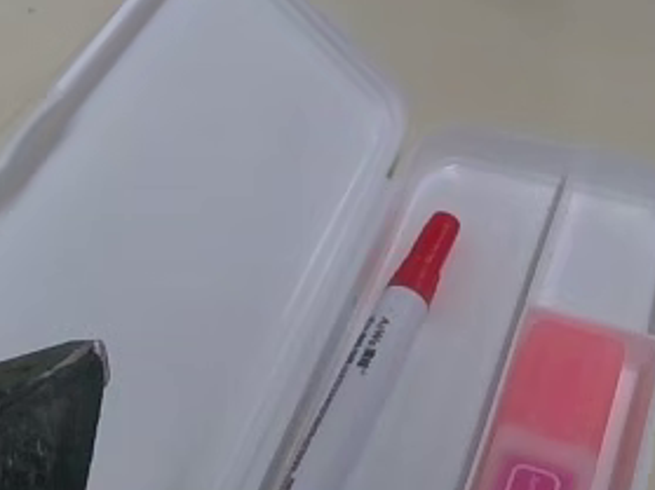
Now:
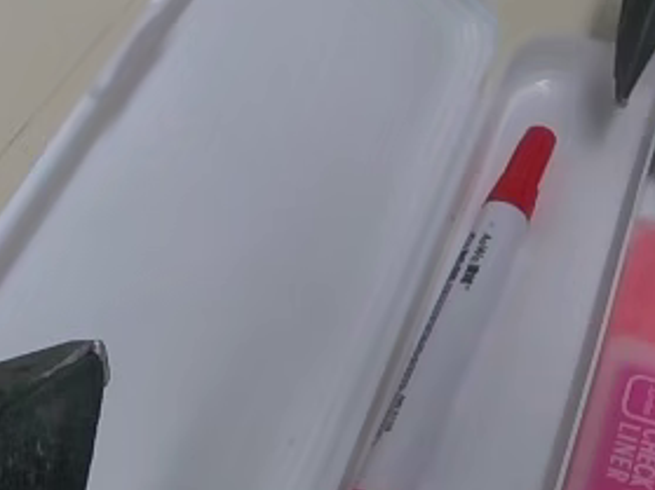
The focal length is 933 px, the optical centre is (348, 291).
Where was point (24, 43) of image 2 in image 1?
out of view
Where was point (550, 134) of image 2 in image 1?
[454, 221]
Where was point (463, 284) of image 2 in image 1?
[359, 368]
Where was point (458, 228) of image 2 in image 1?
[359, 312]
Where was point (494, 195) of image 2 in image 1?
[395, 280]
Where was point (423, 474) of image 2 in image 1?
out of view
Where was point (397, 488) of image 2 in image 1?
out of view
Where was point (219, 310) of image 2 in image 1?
[110, 391]
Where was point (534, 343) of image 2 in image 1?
[426, 428]
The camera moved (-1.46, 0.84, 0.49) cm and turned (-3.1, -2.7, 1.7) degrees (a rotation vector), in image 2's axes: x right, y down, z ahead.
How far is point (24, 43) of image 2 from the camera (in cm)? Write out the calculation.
Same point in image 1: out of view, so can't triangulate
Estimated depth ~ 32.8 cm
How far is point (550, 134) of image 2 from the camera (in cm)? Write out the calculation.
Same point in image 1: (454, 221)
Lens distortion: small
Corrected for the turn = (454, 221) rotated by (3.1, 2.7, -1.7) degrees = (497, 166)
Shift in x = 497 - 550 = -53 px
Pixels from centre = 497 - 348 = 149 px
Depth = (focal length * move right - pixels from centre * move ahead) / shift = (933 * (-1.46) - 149 * 0.49) / (-53) = (-1362.18 - 73.01) / (-53) = -1435.19 / (-53) = 27.1 cm
